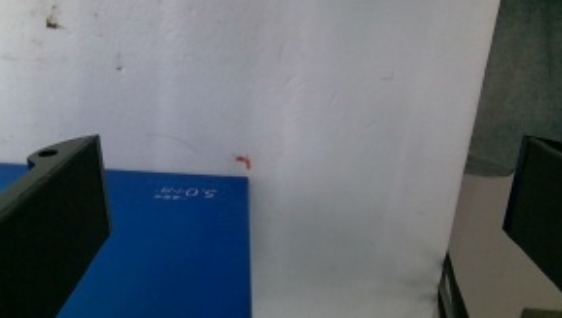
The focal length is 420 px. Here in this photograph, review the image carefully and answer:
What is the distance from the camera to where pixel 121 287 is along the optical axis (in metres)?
0.155

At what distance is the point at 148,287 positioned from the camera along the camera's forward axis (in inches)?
6.19

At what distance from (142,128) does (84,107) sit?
36 millimetres

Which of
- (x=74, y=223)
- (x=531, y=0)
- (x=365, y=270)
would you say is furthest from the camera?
(x=531, y=0)

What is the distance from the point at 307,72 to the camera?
248 millimetres

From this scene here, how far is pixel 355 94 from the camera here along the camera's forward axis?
255 millimetres

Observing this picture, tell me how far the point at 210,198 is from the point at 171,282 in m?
0.075

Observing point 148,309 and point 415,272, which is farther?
point 415,272

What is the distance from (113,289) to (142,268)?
0.051 ft

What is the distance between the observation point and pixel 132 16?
230 millimetres

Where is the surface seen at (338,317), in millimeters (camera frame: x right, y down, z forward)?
(41, 114, 309)

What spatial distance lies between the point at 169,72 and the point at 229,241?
10.8cm

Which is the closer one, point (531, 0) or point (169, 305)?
point (169, 305)

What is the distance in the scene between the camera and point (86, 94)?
9.51 inches

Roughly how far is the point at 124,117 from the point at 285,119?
0.096 metres

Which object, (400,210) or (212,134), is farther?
(400,210)

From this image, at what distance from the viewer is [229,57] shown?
241 millimetres

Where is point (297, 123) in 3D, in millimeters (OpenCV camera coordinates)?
(10, -22, 258)

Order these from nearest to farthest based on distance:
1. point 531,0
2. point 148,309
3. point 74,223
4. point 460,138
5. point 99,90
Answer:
point 74,223
point 148,309
point 99,90
point 460,138
point 531,0

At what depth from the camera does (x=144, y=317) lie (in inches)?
5.61

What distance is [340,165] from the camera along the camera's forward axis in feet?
0.884

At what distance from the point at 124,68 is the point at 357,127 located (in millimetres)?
143

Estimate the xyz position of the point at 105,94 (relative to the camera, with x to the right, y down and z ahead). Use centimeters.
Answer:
(-10.3, -3.8, 24.2)
